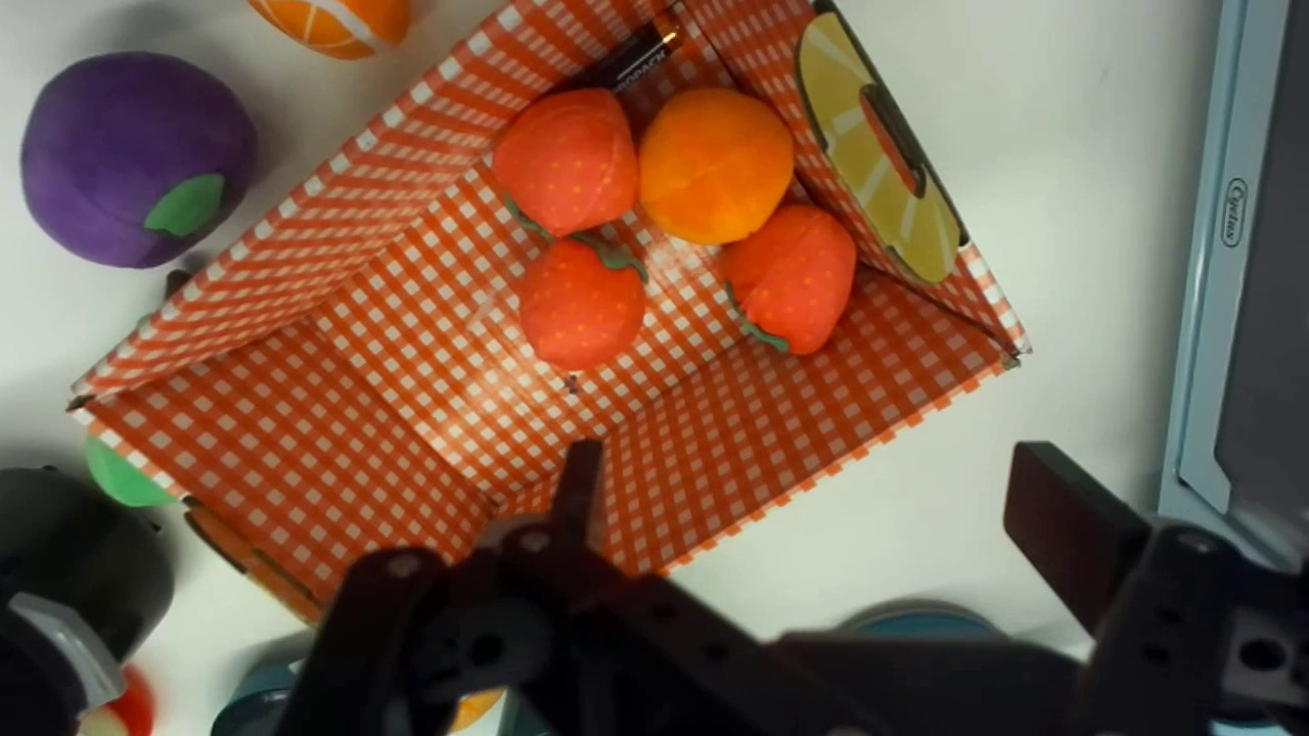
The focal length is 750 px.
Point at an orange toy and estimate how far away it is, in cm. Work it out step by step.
Location: (716, 146)
Edges: (716, 89), (716, 243)
Size in pixels = 243 - 89 = 154 px
Actual size ~ 5.5 cm
Depth = focal length * actual size / size in pixels = 750 * 5.5 / 154 = 26.8 cm
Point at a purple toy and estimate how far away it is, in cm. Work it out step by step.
Location: (138, 139)
Edges: (113, 265), (160, 54)
Size in pixels = sqrt((160 - 113)**2 + (265 - 54)**2) = 216 px
Actual size ~ 7.7 cm
Depth = focal length * actual size / size in pixels = 750 * 7.7 / 216 = 26.7 cm
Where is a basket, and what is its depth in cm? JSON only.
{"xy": [329, 397], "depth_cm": 32.5}
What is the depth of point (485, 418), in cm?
35.5
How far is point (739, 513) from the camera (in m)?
0.272
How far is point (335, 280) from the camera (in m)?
0.310
